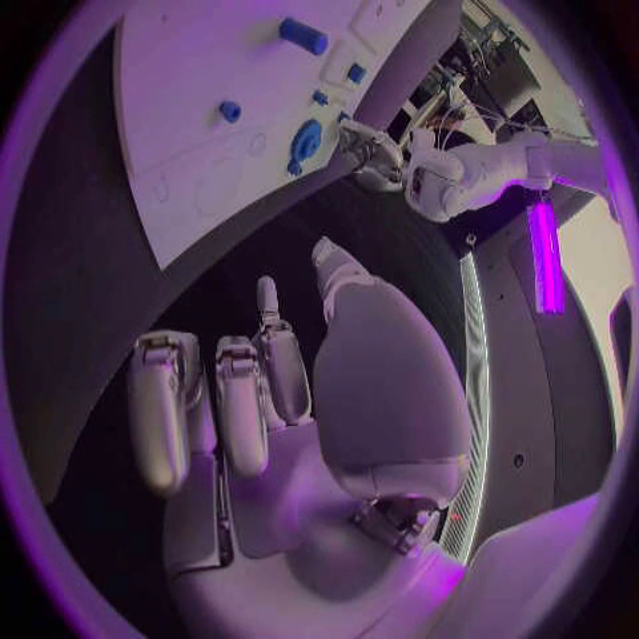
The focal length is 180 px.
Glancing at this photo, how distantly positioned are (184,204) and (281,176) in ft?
0.578

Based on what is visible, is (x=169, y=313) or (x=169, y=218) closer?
(x=169, y=218)

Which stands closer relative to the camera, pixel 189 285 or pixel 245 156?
pixel 245 156

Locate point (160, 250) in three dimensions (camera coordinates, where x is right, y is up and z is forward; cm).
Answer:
(-16.7, 5.9, 14.4)

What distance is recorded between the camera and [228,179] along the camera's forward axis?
168mm

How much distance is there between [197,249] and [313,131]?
21.9cm

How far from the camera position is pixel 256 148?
0.169 metres

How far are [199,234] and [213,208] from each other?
0.033m

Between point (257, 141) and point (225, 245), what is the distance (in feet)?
0.532

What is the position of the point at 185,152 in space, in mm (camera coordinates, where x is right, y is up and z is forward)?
(-106, 110, 99)

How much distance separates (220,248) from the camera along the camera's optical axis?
0.271 m

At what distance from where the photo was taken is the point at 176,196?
12.2 cm

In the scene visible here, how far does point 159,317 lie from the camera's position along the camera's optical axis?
0.211 metres

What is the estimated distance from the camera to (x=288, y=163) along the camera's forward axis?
0.248m

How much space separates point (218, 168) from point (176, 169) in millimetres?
52

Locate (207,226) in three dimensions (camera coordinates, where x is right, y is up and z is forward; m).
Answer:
(-0.138, 0.095, 0.193)

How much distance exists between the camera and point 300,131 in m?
0.202

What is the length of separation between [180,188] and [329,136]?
0.948 ft

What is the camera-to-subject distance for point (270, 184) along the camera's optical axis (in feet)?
0.831

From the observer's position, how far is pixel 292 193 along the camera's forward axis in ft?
1.187
